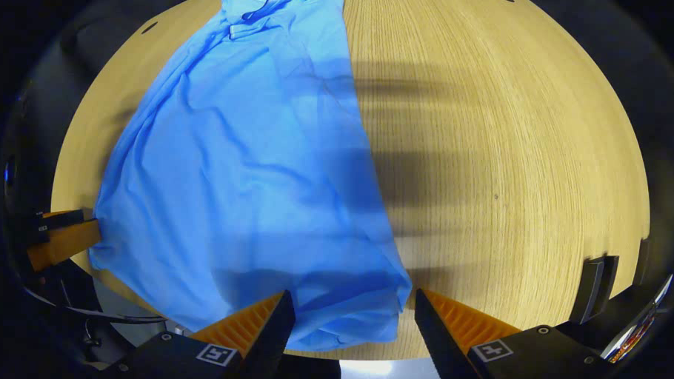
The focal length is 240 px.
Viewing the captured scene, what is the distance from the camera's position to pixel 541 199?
13.6 cm

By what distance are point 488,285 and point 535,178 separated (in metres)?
0.102

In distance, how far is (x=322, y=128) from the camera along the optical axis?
0.527 feet

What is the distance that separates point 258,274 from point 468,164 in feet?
0.552

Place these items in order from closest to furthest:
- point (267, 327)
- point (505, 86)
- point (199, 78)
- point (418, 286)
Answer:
point (267, 327) < point (418, 286) < point (505, 86) < point (199, 78)

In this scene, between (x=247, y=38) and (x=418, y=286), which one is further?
(x=247, y=38)

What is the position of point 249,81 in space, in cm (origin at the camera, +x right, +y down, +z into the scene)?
(-7.8, -10.8, 18.0)

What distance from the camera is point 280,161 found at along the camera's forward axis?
159mm

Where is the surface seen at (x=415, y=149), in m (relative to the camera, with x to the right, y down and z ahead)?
(0.055, -0.032, 0.157)

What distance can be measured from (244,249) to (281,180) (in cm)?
5.8

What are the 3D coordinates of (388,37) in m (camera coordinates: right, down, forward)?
(0.048, -0.172, 0.186)

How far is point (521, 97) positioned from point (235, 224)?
0.273 metres

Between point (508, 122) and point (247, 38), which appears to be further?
point (247, 38)

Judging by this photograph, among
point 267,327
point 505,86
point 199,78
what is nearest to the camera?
point 267,327

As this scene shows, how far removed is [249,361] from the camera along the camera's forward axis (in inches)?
2.61

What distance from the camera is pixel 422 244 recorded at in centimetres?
14.2

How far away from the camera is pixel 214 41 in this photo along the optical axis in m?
0.196

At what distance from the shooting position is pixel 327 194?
0.151m

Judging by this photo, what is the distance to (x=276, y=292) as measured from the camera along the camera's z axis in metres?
0.139

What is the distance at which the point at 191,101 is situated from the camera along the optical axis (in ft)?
0.595

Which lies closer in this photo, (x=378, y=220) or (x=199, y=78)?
(x=378, y=220)

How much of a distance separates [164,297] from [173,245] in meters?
0.058

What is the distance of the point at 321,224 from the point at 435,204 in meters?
0.075
